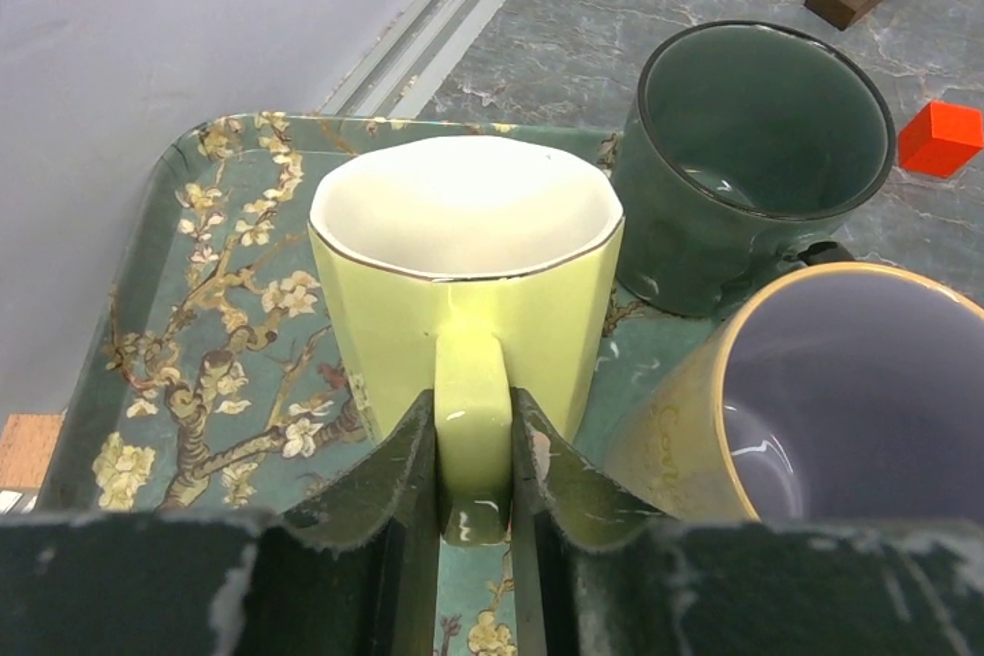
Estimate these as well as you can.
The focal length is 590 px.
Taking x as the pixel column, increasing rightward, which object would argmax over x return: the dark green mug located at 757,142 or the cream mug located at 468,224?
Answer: the dark green mug
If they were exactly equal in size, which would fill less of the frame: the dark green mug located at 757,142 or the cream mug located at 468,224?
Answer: the dark green mug
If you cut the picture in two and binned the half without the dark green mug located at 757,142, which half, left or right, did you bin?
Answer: left
